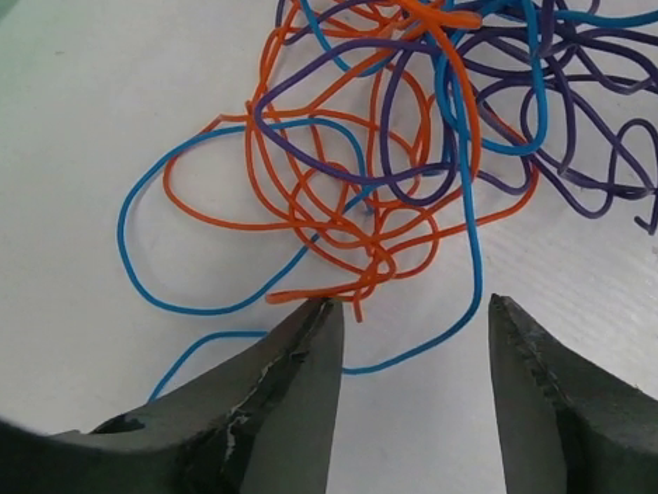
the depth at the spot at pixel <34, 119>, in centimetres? Approx. 21 cm.
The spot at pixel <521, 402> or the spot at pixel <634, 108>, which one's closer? The spot at pixel <521, 402>.
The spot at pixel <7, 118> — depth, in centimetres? Approx. 21 cm.
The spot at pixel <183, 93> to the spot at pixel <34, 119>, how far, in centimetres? Approx. 5 cm.
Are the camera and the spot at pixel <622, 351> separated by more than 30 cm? No.
